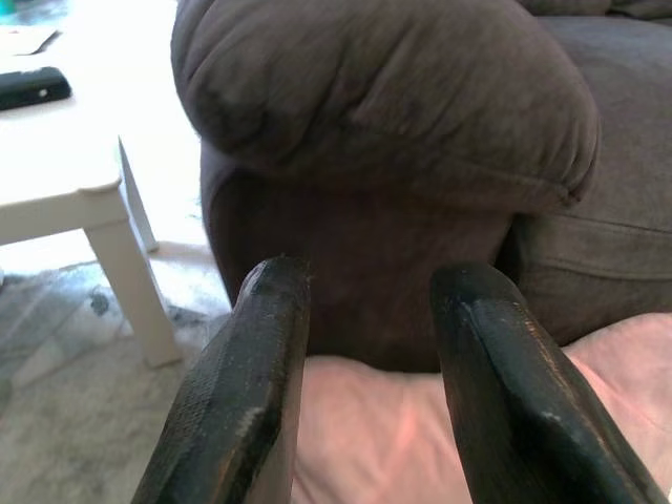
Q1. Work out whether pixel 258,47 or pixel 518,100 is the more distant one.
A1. Pixel 518,100.

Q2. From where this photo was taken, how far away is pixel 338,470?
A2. 311 millimetres.

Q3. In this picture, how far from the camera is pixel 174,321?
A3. 751 millimetres.

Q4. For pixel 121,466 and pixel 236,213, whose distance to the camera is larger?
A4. Pixel 121,466.

